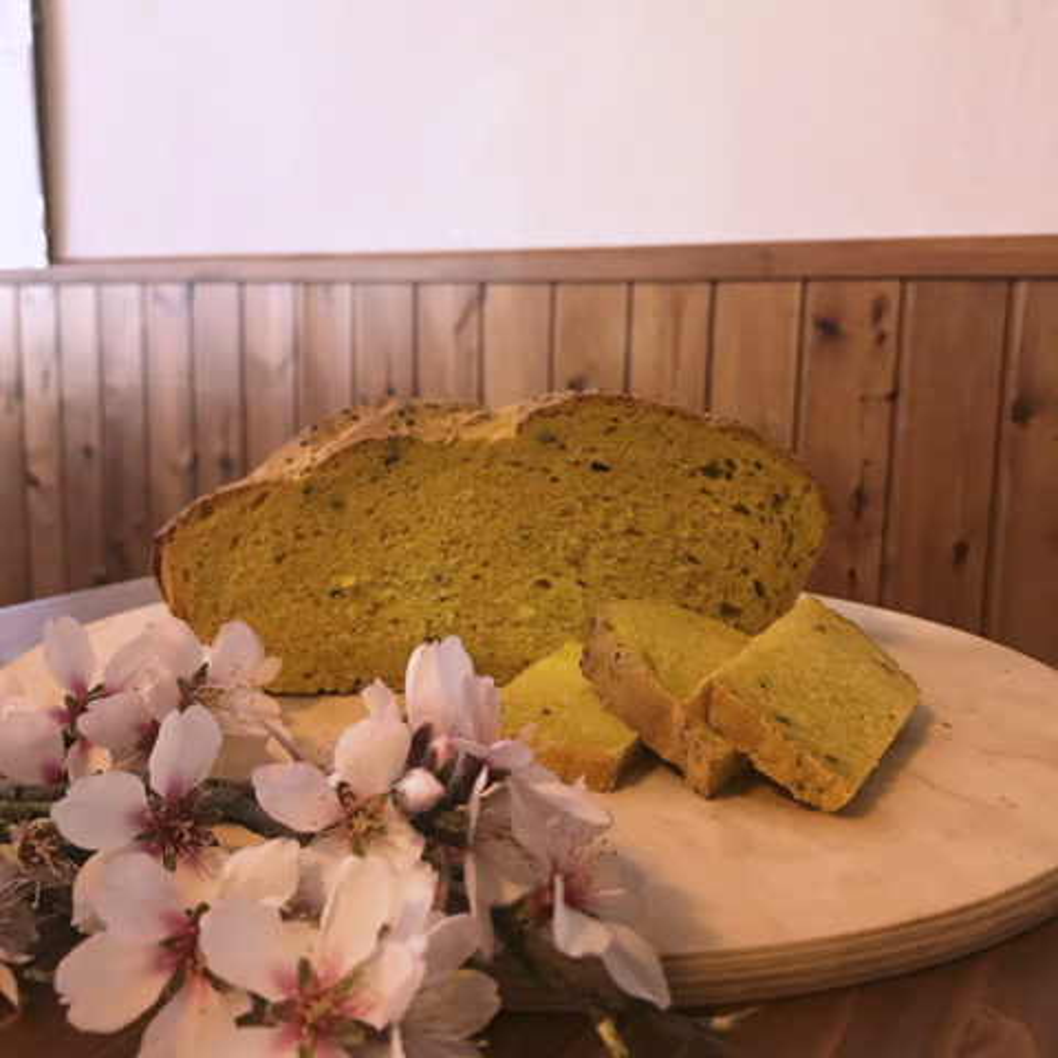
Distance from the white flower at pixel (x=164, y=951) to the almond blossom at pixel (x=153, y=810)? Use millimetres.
I'd say 32 millimeters.

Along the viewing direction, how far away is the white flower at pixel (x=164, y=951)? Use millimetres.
It's 275 millimeters away.

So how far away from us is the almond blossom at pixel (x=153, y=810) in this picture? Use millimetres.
It's 299 millimeters away.

